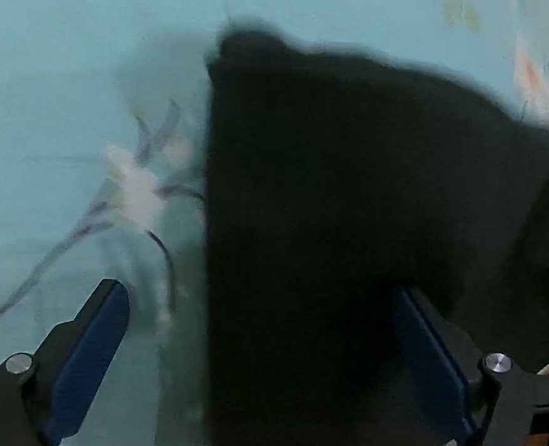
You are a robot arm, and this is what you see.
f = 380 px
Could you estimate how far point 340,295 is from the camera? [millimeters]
It's 123mm away.
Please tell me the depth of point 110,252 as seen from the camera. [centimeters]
Roughly 12.5cm.
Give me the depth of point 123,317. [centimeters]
Depth: 11.4cm.
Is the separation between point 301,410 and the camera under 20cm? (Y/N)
Y.
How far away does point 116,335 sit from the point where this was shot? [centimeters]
It's about 10.8cm away.
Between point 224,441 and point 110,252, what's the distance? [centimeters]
The distance is about 7.9cm.
